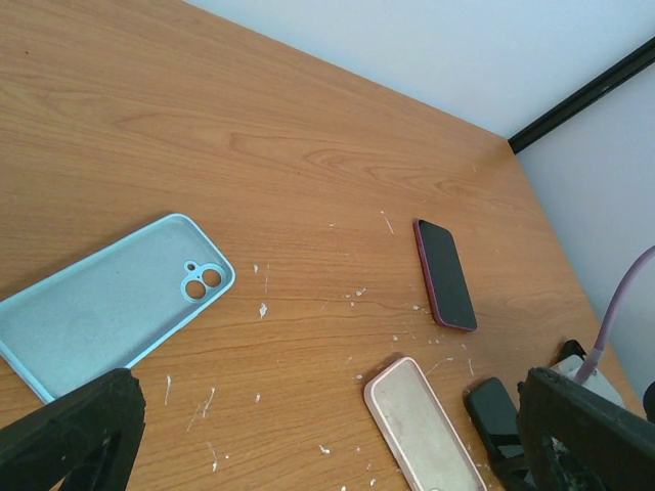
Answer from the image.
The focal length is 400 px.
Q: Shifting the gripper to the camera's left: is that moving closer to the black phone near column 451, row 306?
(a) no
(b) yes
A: a
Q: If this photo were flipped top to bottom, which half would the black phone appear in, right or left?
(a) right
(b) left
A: a
